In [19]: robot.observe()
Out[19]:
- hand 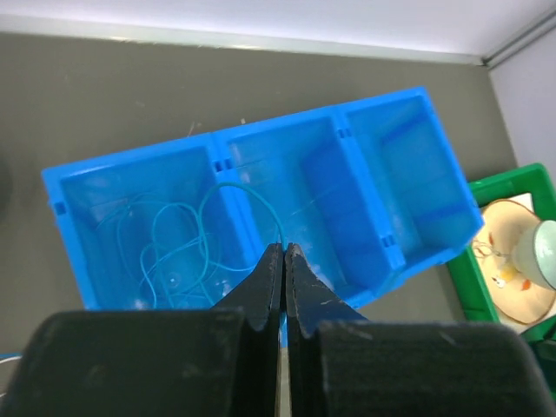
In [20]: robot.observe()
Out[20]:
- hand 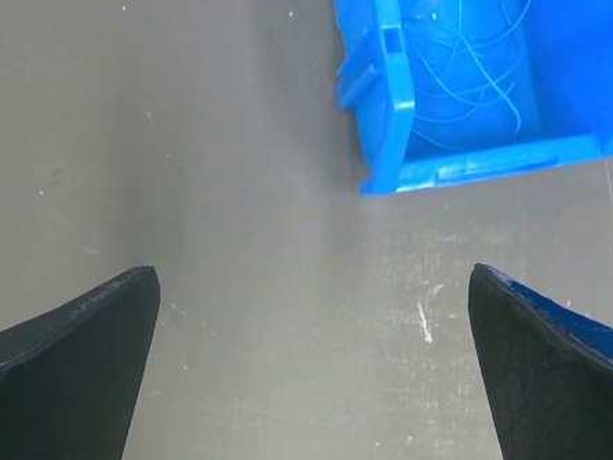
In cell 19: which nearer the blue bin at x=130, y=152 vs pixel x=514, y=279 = the blue bin at x=130, y=152
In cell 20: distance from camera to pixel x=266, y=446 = 34.3 cm
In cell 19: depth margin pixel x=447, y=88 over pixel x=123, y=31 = 20.1 cm
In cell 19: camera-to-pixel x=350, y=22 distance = 54.8 cm
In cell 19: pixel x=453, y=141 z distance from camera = 62.4 cm
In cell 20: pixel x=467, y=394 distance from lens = 36.1 cm
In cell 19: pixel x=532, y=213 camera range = 58.4 cm
